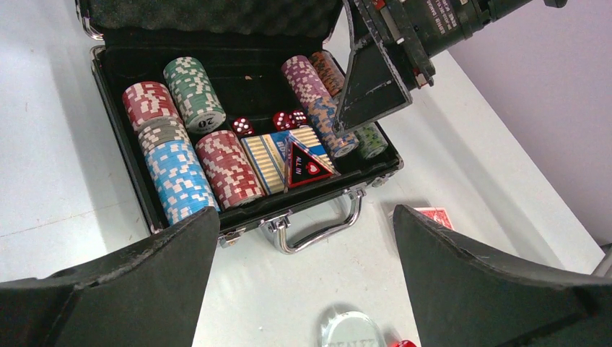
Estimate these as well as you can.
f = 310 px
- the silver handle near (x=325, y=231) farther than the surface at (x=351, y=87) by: 6 cm
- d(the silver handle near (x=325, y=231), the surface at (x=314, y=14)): 28 cm
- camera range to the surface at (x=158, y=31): 31 cm
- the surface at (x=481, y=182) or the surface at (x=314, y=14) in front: the surface at (x=314, y=14)
